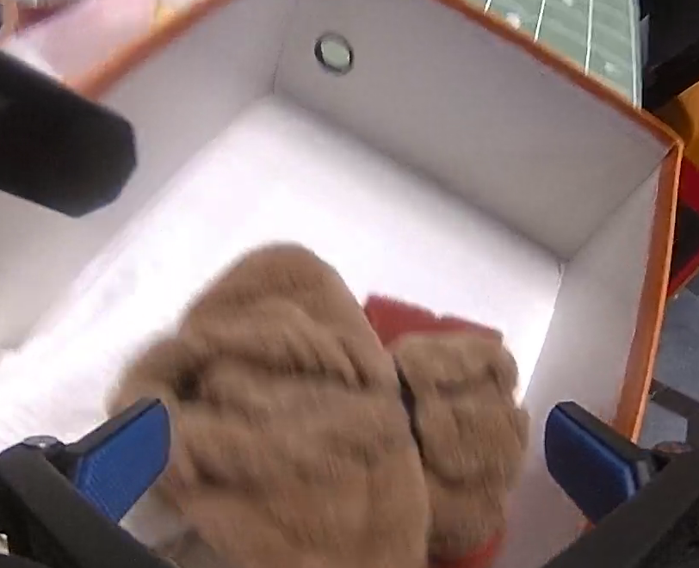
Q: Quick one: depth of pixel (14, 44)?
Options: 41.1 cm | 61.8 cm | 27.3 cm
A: 27.3 cm
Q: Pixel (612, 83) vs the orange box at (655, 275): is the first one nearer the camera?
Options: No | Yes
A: No
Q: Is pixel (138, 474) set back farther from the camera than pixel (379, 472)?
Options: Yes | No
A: No
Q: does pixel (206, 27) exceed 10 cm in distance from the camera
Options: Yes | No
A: Yes
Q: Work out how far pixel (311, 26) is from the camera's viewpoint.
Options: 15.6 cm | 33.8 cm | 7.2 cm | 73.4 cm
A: 33.8 cm
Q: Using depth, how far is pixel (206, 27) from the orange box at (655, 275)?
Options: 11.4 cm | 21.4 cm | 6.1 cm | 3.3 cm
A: 21.4 cm
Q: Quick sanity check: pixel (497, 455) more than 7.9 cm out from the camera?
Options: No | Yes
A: Yes
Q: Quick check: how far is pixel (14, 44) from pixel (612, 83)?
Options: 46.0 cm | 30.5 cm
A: 46.0 cm
